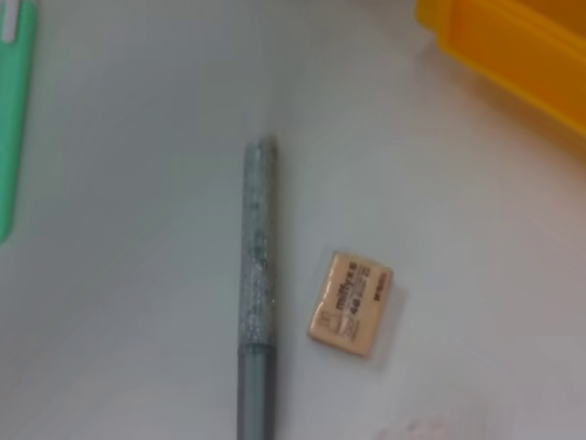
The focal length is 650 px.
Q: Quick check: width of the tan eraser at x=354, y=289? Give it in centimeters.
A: Roughly 2.2 cm.
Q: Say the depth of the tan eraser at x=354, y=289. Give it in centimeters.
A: About 22.7 cm from the camera.
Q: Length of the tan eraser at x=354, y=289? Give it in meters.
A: I'd say 0.032 m.
